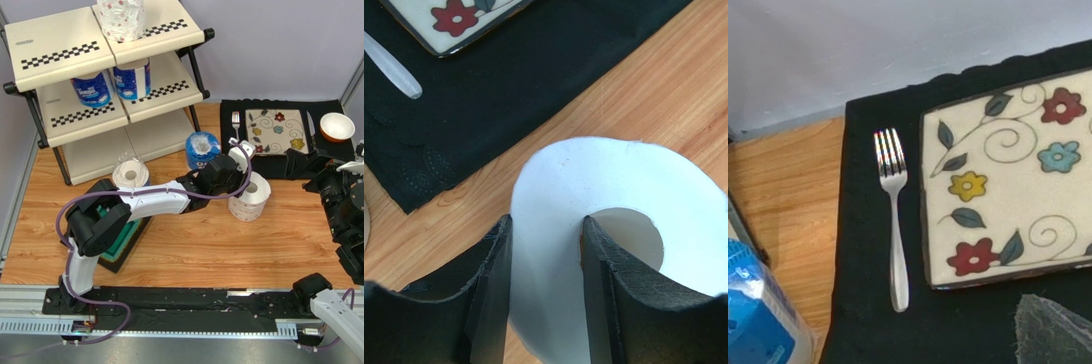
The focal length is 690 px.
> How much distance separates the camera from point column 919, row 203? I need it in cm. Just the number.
63
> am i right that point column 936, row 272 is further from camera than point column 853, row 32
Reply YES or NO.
NO
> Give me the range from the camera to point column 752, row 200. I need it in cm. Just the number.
71
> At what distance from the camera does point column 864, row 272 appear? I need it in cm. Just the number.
59
